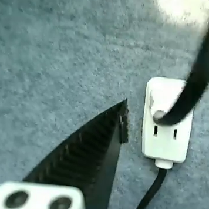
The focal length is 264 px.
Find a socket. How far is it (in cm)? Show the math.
Pixel: (166, 133)
Edges: (163, 169), (171, 78)
Apparent size = √((171 - 163)² + (169 - 78)²) = 91 px
Actual size ≈ 5.9 cm
Depth = focal length · actual size / apparent size = 264 · 5.9 / 91 = 17.1 cm
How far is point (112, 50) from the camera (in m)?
0.180
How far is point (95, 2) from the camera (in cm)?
17.8
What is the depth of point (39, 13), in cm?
19.0
